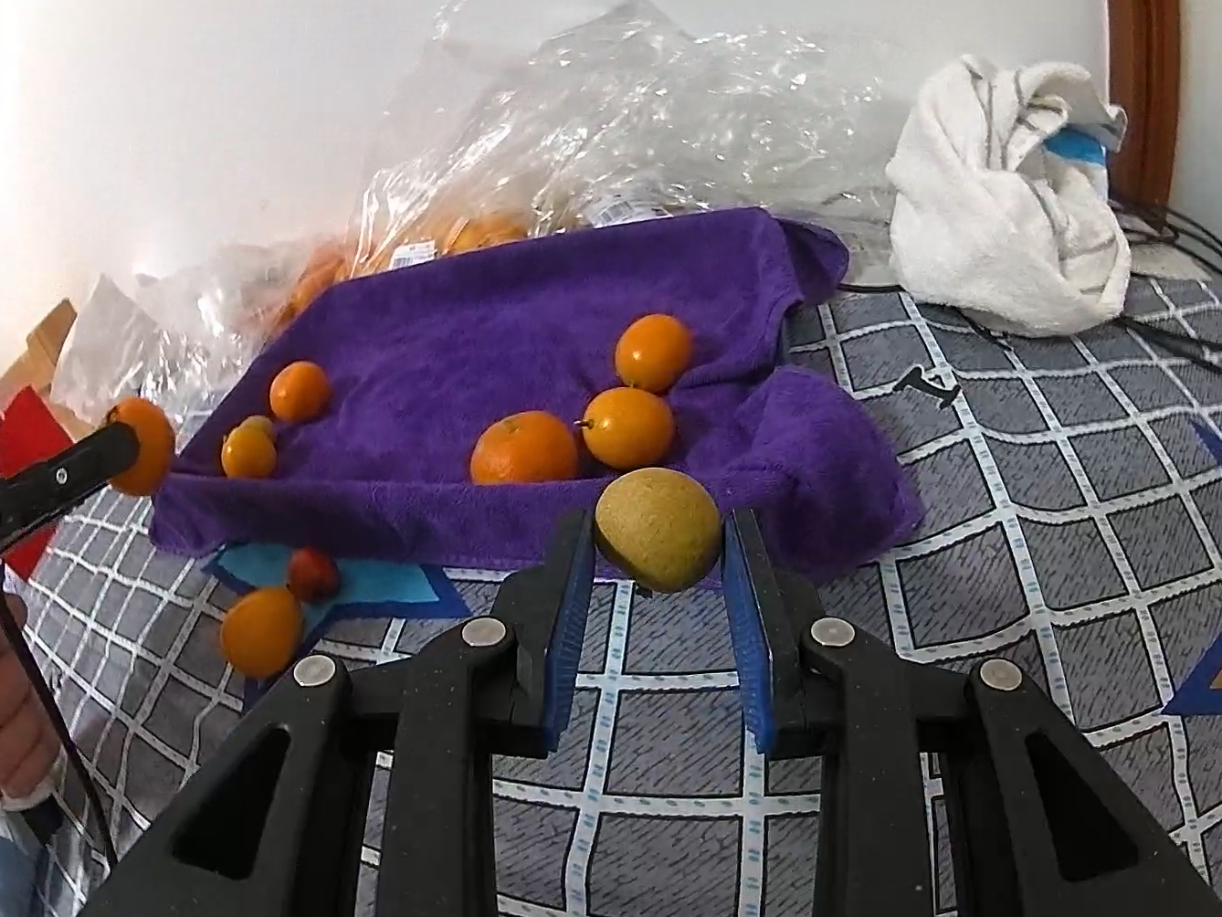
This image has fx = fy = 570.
(1) Moving the yellow-green fruit @ 658,525 only sideways to close the gap with the yellow fruit @ 263,624, does it go right or left?
A. right
B. left
Solution: B
(2) Shifting the yellow-green fruit @ 658,525 which way, left or right in the camera view, would widen the horizontal gap between it and the small red fruit @ 314,579?
A. left
B. right
Solution: B
(3) If the camera may only move in a straight line, which of the small red fruit @ 314,579 or the yellow-green fruit @ 658,525 is the longer trip to bump?
A. the yellow-green fruit
B. the small red fruit
Solution: B
